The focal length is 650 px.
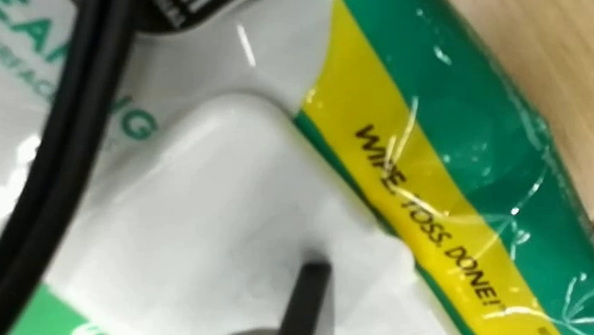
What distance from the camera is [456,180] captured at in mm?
135

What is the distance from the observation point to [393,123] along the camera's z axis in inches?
5.10

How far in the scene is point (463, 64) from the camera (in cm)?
12.8

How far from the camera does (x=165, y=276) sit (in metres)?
0.140

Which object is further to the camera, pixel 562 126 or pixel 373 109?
pixel 562 126

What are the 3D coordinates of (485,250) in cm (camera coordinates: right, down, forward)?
(4.3, 1.9, 14.2)

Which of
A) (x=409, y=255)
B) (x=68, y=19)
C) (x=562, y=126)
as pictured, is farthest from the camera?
(x=562, y=126)

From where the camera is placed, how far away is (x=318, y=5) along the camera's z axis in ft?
0.394

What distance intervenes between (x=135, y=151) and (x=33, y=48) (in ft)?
0.080

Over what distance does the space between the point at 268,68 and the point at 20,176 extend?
52 millimetres

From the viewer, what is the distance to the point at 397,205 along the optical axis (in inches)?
5.35

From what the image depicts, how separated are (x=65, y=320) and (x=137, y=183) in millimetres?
38

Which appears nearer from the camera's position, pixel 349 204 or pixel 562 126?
pixel 349 204

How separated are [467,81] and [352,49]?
0.025 meters

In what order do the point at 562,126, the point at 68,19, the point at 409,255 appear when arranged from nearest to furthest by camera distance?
the point at 68,19 < the point at 409,255 < the point at 562,126

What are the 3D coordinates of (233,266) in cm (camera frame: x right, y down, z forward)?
(-1.3, 2.1, 13.9)

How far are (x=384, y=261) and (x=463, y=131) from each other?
33 millimetres

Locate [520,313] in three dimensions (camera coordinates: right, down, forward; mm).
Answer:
(54, 35, 150)

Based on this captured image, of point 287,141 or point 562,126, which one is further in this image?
point 562,126

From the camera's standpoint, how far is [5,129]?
128 mm

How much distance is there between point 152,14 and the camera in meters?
0.119

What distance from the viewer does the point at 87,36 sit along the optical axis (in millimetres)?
117

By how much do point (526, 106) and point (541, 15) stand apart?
0.052 meters
